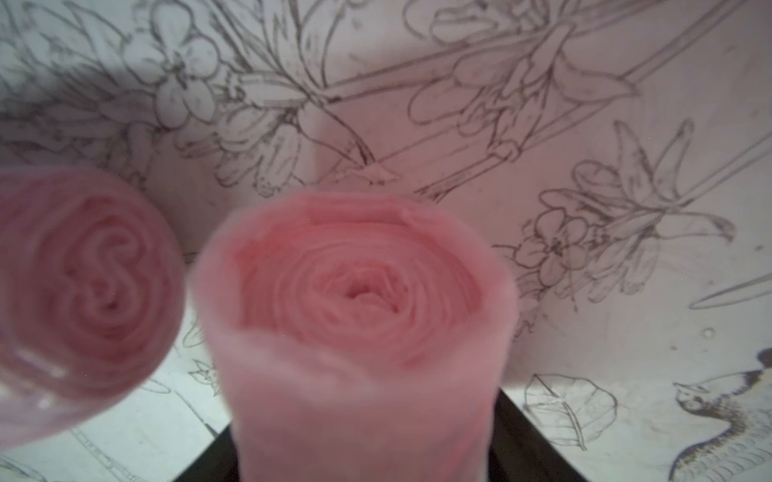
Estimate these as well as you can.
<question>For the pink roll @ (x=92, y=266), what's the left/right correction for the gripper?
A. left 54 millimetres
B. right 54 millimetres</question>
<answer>A</answer>
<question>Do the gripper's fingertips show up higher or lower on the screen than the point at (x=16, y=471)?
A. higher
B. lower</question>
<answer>A</answer>
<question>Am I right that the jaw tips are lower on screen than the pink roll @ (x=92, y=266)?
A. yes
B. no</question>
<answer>A</answer>
